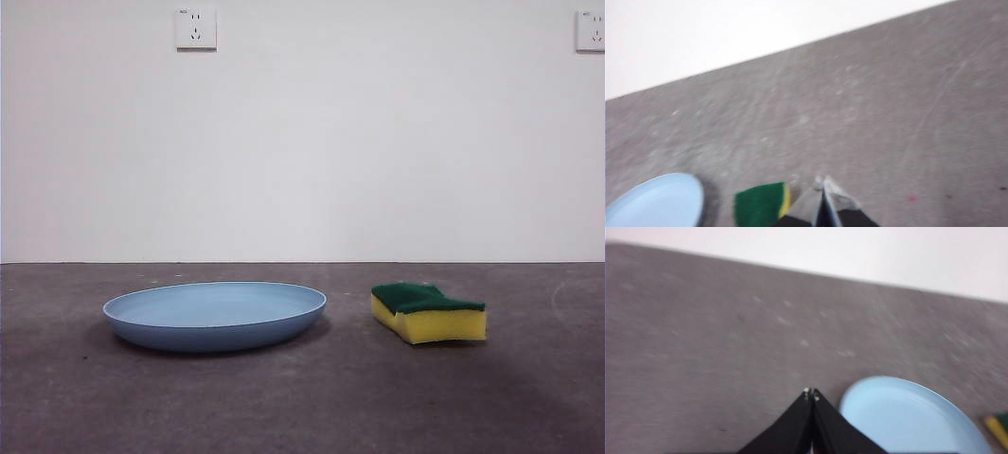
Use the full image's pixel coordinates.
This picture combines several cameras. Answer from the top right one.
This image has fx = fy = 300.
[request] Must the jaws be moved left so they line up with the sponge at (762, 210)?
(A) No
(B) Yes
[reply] (B) Yes
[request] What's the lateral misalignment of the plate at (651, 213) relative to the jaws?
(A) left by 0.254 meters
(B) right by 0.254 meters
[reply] (A) left by 0.254 meters
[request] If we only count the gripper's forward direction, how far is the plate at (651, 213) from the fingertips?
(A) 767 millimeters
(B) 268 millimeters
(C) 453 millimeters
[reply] (B) 268 millimeters
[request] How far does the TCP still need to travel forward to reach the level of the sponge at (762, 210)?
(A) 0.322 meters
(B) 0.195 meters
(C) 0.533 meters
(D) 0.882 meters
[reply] (B) 0.195 meters
